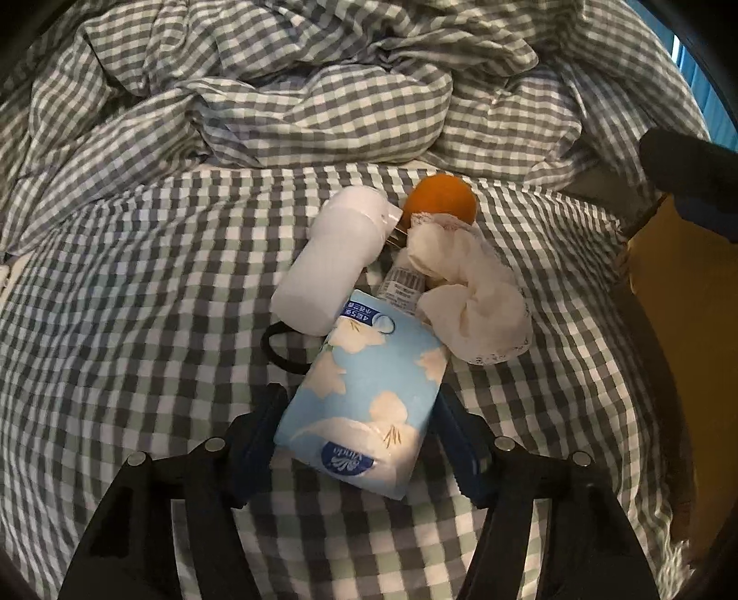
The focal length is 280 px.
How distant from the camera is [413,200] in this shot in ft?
0.572

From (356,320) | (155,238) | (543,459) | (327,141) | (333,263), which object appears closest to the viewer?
(543,459)

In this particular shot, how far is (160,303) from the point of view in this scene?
145mm

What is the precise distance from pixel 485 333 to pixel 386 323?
0.041 metres

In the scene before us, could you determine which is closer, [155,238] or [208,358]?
[208,358]

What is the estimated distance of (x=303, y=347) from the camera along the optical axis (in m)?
0.139

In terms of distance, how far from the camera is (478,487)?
6.3cm

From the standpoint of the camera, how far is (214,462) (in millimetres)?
65

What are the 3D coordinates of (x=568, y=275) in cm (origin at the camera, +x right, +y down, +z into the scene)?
(18.2, -3.6, 19.7)

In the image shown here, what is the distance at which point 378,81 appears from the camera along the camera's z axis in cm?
19.2

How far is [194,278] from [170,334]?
0.040m

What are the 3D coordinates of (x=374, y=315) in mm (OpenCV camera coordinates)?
(7, 0, 118)

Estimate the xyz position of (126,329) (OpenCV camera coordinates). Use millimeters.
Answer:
(-142, 8, 132)

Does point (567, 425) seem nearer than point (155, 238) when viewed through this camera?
Yes

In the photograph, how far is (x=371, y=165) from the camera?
9.06 inches

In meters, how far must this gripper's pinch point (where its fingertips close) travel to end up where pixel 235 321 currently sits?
0.074

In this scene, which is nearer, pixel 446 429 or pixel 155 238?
pixel 446 429

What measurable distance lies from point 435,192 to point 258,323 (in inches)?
5.28

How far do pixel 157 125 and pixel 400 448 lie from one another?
29.7cm

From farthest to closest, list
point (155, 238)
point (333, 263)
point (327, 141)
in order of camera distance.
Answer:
point (327, 141)
point (155, 238)
point (333, 263)

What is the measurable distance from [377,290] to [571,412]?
0.465 ft

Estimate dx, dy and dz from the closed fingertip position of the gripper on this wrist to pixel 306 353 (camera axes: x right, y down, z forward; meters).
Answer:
(-0.025, -0.016, 0.007)

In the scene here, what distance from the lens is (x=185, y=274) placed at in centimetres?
15.6

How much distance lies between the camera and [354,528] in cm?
9.1

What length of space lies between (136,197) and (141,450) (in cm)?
21.6

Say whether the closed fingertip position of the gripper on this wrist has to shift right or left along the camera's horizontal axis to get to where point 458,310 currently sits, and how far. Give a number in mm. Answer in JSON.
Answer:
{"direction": "right", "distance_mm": 43}

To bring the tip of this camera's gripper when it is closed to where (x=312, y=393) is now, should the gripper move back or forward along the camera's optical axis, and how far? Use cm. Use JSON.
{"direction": "back", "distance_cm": 3.1}
